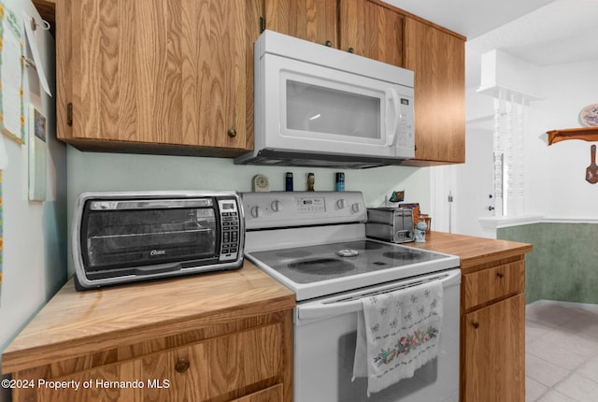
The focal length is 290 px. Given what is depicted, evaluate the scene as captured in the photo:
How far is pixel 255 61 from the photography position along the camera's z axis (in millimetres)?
1206

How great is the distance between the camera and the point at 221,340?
2.60ft

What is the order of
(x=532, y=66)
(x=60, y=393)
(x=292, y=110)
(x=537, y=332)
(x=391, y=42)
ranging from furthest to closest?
1. (x=532, y=66)
2. (x=537, y=332)
3. (x=391, y=42)
4. (x=292, y=110)
5. (x=60, y=393)

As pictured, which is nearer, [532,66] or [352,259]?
[352,259]

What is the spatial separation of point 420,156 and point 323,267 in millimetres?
963

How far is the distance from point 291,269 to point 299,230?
441mm

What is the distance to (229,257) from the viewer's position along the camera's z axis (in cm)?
112

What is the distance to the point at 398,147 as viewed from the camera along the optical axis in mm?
1462

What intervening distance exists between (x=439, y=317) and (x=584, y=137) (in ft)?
10.1

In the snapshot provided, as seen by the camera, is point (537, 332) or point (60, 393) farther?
point (537, 332)

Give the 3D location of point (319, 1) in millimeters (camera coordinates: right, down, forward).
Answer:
(94, -936, 1361)

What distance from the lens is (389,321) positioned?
1008mm

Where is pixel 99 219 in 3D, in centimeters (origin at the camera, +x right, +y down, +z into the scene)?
(-64, 6, 93)

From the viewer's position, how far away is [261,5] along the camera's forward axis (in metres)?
1.24

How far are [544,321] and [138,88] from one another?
3.73 metres

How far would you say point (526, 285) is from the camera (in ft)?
9.71

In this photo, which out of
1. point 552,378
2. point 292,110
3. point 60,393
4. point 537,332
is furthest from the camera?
point 537,332

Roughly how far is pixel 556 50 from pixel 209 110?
3.37m

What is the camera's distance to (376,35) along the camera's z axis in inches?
59.7

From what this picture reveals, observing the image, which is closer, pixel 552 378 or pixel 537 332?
pixel 552 378

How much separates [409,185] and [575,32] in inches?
77.5

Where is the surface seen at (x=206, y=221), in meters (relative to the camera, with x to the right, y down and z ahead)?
(-0.35, 0.08, 1.09)

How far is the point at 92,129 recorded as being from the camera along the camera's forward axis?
0.95 meters
